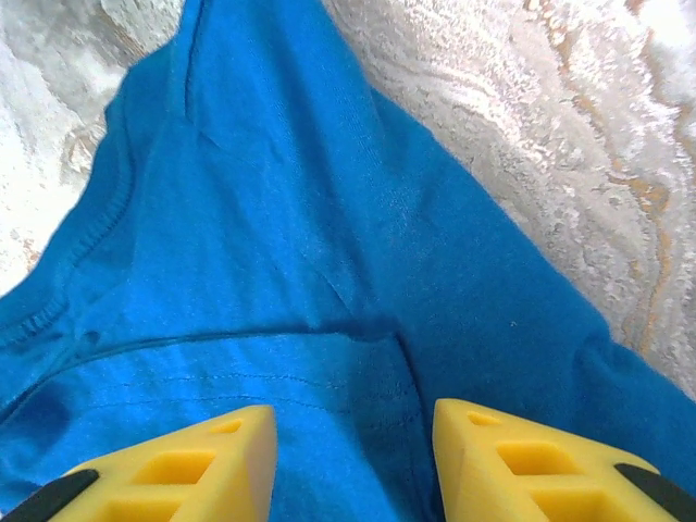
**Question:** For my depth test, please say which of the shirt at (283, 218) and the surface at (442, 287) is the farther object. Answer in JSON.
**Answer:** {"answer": "shirt at (283, 218)"}

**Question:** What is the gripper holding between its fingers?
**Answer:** Nothing is clearly held; the fingers are apart

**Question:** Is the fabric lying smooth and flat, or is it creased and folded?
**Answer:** Creased and folded

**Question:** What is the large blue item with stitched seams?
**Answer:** A piece of clothing, likely a shirt

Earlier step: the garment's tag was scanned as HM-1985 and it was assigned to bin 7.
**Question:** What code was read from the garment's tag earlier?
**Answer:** The tag was scanned as HM-1985.

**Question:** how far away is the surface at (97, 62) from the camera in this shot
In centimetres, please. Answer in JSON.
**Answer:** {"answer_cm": 19.4}

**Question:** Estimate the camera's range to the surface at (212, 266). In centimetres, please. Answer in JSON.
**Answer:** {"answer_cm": 14.5}

